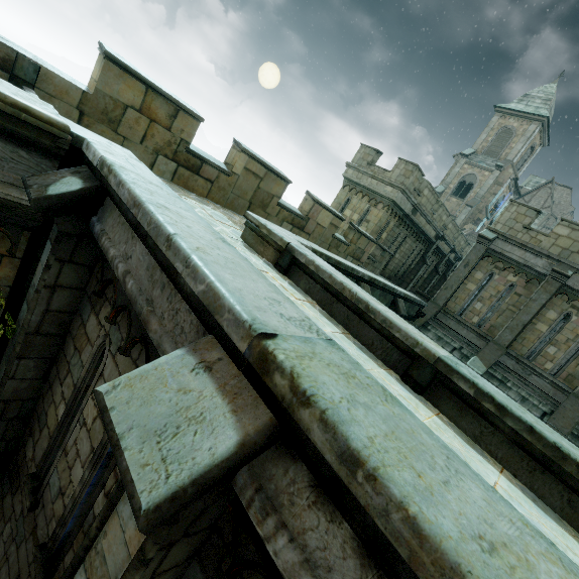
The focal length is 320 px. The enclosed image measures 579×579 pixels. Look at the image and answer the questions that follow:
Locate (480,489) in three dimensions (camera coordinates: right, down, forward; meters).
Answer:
(0.91, 0.95, 1.51)

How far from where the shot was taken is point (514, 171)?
35.1 meters

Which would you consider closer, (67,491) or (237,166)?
(67,491)

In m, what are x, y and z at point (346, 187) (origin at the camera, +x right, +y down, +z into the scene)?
(3.44, -6.16, 19.67)

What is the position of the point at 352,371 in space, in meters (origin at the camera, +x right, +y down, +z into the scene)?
(0.38, 0.50, 1.95)

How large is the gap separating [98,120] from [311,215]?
7561 millimetres

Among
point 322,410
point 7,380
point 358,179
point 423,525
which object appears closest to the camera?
point 423,525

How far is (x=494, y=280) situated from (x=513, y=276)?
74 cm

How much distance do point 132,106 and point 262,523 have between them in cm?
848

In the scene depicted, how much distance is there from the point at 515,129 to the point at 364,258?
105 feet

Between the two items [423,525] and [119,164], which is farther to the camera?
[119,164]

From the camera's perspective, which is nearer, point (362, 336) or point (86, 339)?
point (86, 339)

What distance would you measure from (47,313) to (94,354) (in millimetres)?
972

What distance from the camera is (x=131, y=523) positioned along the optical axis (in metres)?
1.95

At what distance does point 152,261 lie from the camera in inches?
111

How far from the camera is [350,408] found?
1516 millimetres

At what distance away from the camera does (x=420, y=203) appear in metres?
19.1

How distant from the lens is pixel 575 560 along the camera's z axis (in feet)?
8.66

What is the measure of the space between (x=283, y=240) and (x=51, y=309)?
3.75 meters

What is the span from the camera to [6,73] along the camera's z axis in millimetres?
5916

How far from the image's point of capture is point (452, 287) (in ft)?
51.4

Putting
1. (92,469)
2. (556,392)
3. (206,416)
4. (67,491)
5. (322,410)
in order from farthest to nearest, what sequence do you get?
(556,392)
(67,491)
(92,469)
(206,416)
(322,410)

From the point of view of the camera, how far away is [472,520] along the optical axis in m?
1.24
